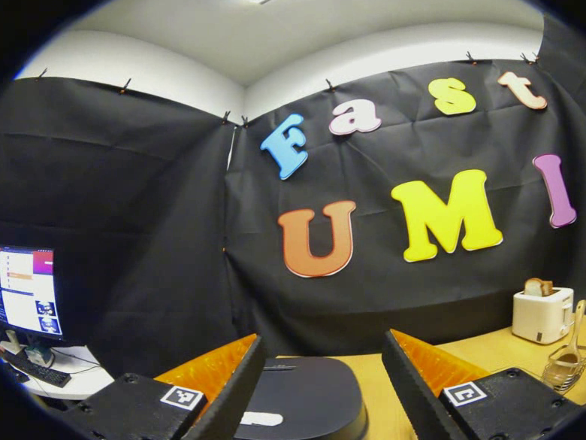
Prompt: the depth at pixel (510, 137), in cm? Leave out the unit.
Response: 53.0

Prompt: Say whether pixel (196, 188) is located less than 50 centimeters from the camera that shot this.
Response: No

Prompt: is the camera less than 4 centimeters away from pixel (217, 389)
Response: No

Prompt: Is it the case that pixel (238, 106) is closer to the camera than pixel (158, 233)?
Response: No

Prompt: In terms of depth, which comes first from the camera: pixel (379, 304) or pixel (237, 246)?
Response: pixel (379, 304)

Prompt: how far pixel (217, 389) from pixel (510, 137)
[cm] Leave out the unit.
Response: 101.0

